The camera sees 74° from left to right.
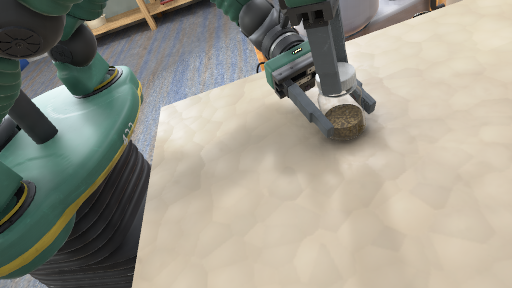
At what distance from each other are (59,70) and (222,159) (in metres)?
0.492

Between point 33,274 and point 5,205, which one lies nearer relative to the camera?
point 5,205

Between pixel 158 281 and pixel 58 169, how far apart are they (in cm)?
32.0

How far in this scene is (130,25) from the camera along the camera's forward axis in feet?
15.740

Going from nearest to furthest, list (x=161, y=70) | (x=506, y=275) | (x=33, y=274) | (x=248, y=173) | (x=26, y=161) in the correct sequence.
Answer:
(x=506, y=275), (x=248, y=173), (x=26, y=161), (x=33, y=274), (x=161, y=70)

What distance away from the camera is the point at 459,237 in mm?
346

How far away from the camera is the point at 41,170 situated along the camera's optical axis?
0.617 meters

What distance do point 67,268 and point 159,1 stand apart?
440.8cm

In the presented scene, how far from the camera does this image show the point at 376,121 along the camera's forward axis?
507 millimetres

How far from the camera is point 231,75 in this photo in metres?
2.758

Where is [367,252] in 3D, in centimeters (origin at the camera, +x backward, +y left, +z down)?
(-36.4, -12.0, 11.7)

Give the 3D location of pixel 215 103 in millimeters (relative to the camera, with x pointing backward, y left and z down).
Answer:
(-690, 83, -83)

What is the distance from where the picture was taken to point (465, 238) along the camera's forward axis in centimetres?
34.3

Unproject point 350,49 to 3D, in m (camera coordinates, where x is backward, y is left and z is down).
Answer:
(-0.681, -0.190, -0.190)

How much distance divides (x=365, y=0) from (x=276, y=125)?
55.5 centimetres

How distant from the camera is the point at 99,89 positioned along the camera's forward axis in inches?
31.82

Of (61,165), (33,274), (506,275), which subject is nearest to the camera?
(506,275)

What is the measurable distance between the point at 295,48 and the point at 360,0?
19.05 inches

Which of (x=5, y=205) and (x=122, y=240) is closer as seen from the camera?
(x=5, y=205)

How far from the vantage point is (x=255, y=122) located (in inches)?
23.60

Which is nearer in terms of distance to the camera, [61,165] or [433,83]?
[433,83]

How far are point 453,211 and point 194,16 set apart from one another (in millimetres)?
4295

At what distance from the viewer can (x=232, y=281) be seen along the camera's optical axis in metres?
0.388
